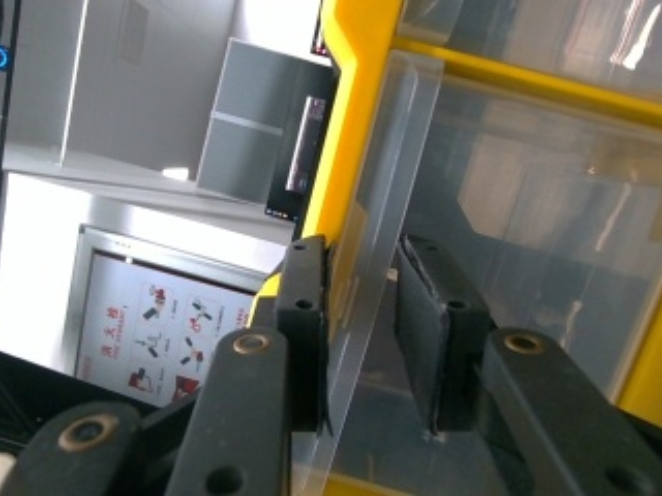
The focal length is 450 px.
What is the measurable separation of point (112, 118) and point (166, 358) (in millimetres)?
1324

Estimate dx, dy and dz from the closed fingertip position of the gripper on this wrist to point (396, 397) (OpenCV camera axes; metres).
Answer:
(0.011, 0.032, 0.005)

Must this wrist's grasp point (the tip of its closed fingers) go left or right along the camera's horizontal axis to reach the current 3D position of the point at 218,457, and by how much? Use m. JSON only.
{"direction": "left", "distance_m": 0.019}

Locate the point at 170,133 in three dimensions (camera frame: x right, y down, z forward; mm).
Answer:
(-878, -628, 2423)

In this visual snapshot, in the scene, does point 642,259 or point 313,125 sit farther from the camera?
point 313,125

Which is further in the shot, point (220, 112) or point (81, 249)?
point (220, 112)

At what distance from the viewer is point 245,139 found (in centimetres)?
178.8

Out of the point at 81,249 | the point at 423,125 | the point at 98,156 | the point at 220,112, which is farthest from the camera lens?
the point at 98,156

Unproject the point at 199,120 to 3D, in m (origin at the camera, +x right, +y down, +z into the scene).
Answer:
(-0.761, -0.736, 2.570)

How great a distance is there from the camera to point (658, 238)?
0.311 feet

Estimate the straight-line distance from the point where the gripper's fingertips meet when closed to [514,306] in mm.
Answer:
40

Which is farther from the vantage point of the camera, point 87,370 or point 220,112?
point 220,112

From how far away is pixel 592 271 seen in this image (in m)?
0.10

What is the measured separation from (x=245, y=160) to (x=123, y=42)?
0.92 metres

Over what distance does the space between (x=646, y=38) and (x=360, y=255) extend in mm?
69

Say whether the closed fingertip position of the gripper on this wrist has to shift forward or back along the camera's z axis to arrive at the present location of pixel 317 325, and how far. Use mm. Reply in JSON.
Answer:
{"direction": "back", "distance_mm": 38}

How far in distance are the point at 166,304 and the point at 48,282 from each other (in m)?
0.40

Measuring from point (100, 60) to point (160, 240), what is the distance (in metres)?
1.17

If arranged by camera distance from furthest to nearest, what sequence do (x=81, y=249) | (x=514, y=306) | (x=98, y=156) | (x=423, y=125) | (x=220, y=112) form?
1. (x=98, y=156)
2. (x=220, y=112)
3. (x=81, y=249)
4. (x=514, y=306)
5. (x=423, y=125)

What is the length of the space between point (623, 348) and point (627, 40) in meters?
0.06

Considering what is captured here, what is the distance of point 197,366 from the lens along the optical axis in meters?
1.38

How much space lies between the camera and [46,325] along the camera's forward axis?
140.7 centimetres

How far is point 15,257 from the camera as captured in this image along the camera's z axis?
1.39m

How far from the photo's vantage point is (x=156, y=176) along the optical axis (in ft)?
6.37

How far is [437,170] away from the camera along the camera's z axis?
9.9cm

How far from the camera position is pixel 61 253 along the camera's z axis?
1.37m

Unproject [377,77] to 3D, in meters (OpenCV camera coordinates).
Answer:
(0.009, -0.032, 0.084)
